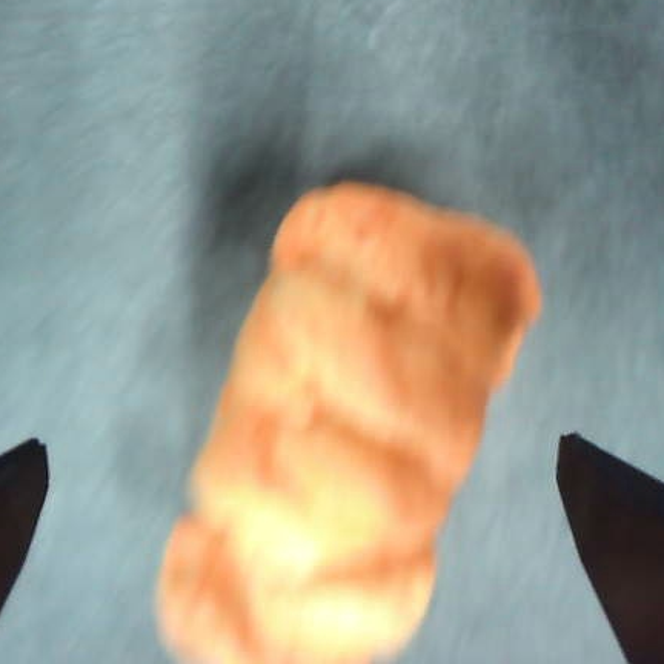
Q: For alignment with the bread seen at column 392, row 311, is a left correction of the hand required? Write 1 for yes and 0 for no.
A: 0
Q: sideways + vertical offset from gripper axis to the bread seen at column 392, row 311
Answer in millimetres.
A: 16 to the right, then 24 up
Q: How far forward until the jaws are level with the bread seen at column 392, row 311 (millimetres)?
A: 11
